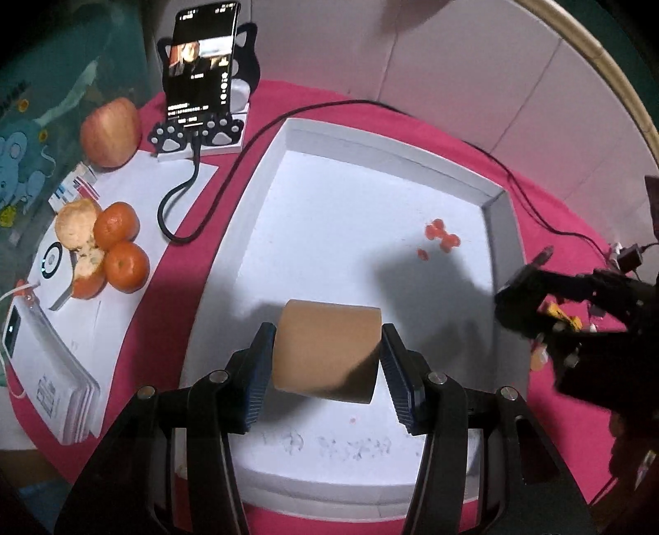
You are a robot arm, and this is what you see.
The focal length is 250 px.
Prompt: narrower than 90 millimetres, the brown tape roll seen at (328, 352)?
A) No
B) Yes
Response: B

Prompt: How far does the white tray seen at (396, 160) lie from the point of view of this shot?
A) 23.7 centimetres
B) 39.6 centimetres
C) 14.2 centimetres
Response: A

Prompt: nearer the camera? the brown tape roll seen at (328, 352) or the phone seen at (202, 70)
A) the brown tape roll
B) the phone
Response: A

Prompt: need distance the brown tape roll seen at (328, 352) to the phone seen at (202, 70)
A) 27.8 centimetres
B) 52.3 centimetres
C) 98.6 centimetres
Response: A

